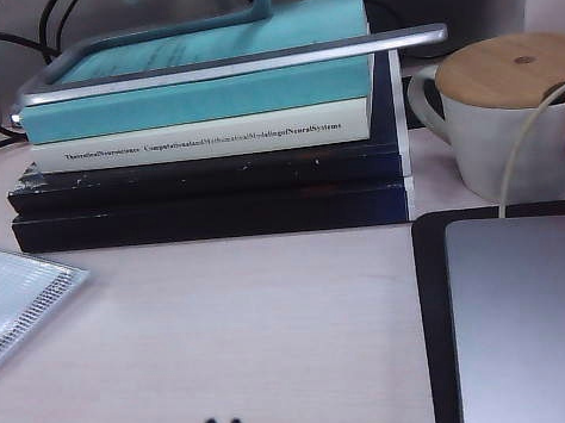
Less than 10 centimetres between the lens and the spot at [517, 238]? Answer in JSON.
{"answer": false}
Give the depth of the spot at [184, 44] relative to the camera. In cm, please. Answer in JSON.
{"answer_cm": 44.6}
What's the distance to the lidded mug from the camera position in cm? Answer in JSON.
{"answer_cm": 30.0}
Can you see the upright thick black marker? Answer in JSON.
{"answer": false}
